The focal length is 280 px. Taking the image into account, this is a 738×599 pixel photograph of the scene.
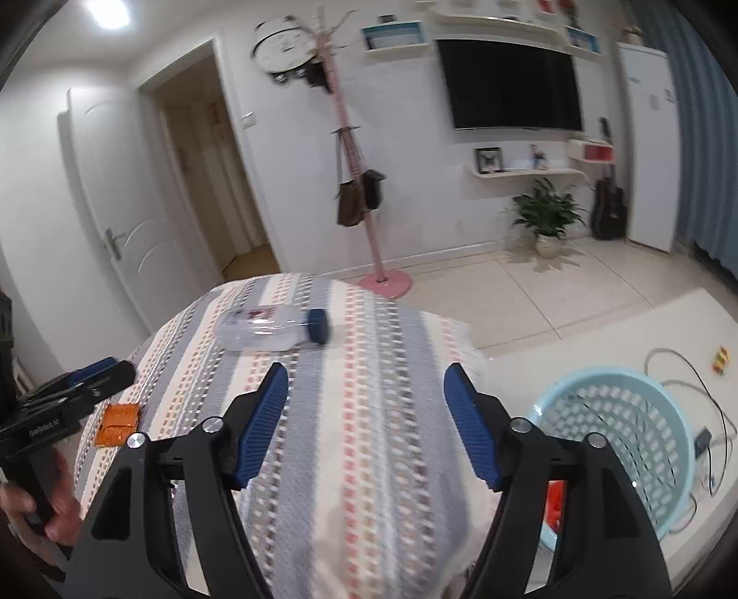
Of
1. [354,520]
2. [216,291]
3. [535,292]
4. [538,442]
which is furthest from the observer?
[535,292]

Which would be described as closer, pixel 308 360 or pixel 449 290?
pixel 308 360

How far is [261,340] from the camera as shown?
32.5 cm

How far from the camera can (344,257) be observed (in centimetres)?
194.7

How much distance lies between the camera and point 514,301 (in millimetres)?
1423

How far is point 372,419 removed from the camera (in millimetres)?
237

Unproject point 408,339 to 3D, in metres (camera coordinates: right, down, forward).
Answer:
(0.043, 0.043, 0.308)

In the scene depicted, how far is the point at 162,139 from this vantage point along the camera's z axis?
1.602m

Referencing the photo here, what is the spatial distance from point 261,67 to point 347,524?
199.0 cm

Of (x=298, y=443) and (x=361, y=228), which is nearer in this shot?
(x=298, y=443)

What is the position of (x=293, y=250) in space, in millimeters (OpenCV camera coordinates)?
(-526, -342, 1925)

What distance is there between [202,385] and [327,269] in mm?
1720

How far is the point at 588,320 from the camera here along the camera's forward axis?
1.146 meters

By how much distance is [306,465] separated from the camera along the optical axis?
0.693ft

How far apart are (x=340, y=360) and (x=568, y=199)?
1.939 meters

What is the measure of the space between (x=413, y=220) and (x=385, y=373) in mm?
1673

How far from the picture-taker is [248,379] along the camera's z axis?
0.310 m

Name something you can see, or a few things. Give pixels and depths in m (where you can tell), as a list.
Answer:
- clear plastic bottle [265, 330]
- striped tablecloth [369, 415]: 0.241 m
- pale blue slotted basket [646, 415]
- orange wrapper [118, 424]
